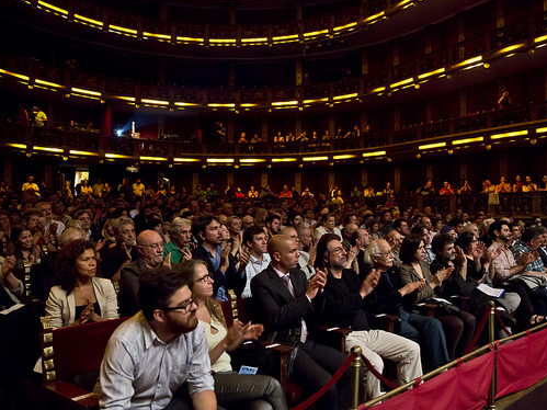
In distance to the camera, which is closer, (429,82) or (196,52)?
(429,82)

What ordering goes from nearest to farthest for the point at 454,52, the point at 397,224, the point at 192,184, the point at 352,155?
the point at 397,224
the point at 454,52
the point at 352,155
the point at 192,184

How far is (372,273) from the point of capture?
10.7 feet

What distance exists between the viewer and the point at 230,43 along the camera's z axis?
18.8m

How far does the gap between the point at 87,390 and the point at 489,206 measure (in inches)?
490

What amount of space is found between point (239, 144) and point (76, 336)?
17.7 meters

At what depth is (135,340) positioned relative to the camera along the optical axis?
73.3 inches

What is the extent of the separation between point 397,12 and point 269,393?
52.7 ft

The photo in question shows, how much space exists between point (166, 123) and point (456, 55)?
42.0ft

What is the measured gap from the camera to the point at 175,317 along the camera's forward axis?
1894 mm

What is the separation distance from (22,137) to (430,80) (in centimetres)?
1382

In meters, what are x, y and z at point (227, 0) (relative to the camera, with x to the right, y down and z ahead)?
(-1.98, -8.86, 19.70)

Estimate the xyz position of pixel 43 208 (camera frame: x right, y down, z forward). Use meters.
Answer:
(-3.09, 0.05, 6.30)

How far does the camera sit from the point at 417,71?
15.3 meters

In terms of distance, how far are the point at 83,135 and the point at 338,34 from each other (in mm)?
10418

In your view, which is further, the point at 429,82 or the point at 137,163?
the point at 137,163

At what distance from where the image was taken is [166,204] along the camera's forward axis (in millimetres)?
11651

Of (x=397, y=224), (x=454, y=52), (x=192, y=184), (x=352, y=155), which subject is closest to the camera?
(x=397, y=224)

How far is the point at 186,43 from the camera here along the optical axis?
737 inches

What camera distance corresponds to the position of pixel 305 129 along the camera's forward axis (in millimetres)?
20595

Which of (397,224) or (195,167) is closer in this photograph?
(397,224)

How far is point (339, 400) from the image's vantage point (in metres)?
2.67

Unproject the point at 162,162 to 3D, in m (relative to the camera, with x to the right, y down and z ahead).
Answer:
(-4.59, -1.76, 19.22)
